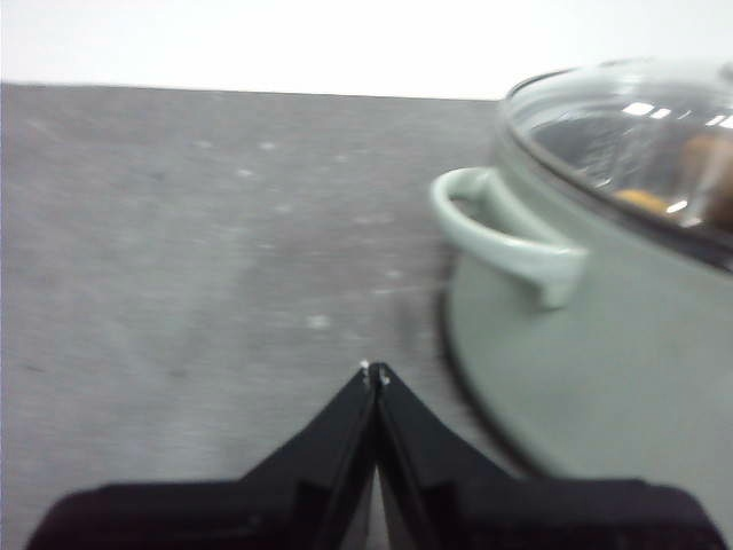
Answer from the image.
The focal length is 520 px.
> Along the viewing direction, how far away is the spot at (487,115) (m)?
0.703 m
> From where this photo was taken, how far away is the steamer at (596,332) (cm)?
18.4 cm
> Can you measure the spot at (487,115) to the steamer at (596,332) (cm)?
57.4 cm
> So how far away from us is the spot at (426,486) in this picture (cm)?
7.3 cm
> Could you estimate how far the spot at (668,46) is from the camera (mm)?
766 mm
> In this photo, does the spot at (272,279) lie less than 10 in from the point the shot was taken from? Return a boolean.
false
